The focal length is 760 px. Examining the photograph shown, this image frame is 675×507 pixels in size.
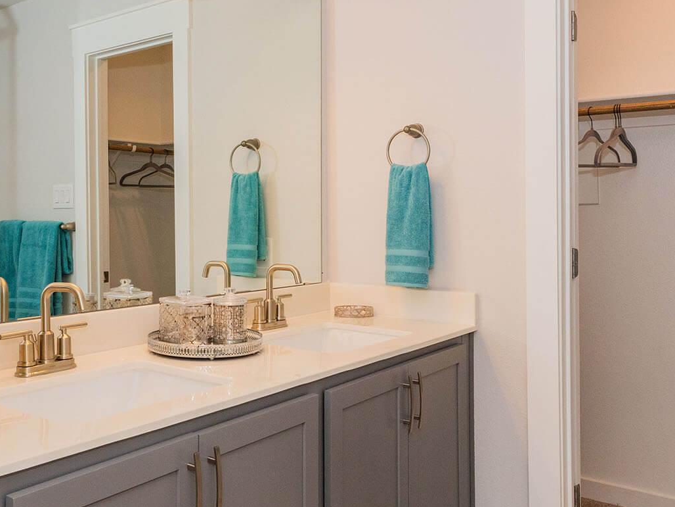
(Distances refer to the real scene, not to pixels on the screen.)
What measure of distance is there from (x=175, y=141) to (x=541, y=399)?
1335 millimetres

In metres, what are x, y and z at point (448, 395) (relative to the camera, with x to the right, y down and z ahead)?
(0.32, 0.42, 2.34)

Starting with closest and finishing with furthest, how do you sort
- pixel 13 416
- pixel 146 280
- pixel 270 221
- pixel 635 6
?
pixel 13 416
pixel 146 280
pixel 270 221
pixel 635 6

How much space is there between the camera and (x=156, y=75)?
2.05 metres

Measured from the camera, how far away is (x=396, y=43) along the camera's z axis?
2.60 metres

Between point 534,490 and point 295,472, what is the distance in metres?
1.05

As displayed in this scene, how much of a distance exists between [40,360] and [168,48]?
3.11ft

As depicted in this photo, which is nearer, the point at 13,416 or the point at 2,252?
the point at 13,416

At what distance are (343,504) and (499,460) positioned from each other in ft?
2.72

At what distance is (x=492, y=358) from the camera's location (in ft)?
8.16

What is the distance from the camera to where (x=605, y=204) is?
3.31m

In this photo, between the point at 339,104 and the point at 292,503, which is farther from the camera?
the point at 339,104

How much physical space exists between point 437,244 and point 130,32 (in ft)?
3.92

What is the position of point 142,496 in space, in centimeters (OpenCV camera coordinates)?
(-34, 42, 130)

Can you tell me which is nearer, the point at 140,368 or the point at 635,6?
the point at 140,368

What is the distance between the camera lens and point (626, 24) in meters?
3.13

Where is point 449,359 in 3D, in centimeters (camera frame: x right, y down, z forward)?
(32, 31, 234)

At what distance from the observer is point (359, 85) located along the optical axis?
269 cm

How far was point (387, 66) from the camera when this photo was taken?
262 centimetres

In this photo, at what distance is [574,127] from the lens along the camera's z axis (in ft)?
7.87

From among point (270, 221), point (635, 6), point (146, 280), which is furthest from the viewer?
point (635, 6)

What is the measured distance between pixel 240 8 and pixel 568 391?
60.7 inches

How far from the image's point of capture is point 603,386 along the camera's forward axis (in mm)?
3359
